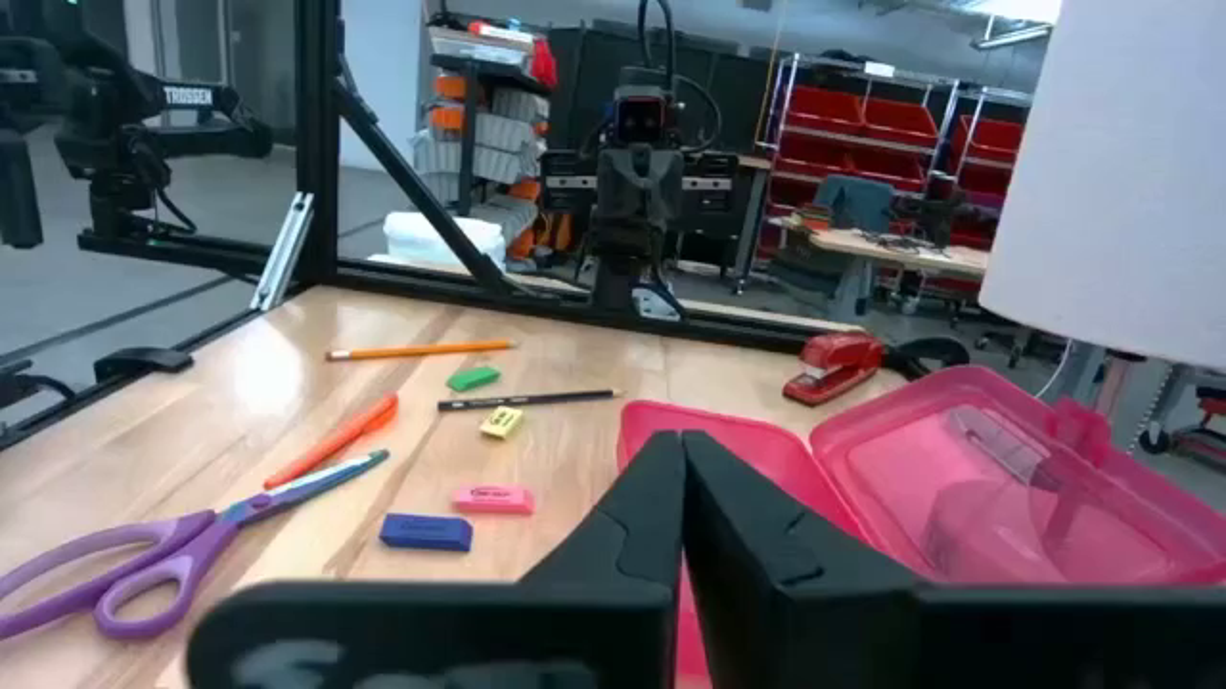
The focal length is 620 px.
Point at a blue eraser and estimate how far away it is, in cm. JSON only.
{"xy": [410, 529], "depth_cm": 35.0}
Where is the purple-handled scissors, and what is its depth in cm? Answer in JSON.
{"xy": [188, 538], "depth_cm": 31.4}
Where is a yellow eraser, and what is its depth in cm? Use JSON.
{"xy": [504, 420], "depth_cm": 49.4}
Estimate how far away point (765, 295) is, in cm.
392.7
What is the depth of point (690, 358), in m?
0.699
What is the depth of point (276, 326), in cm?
61.0
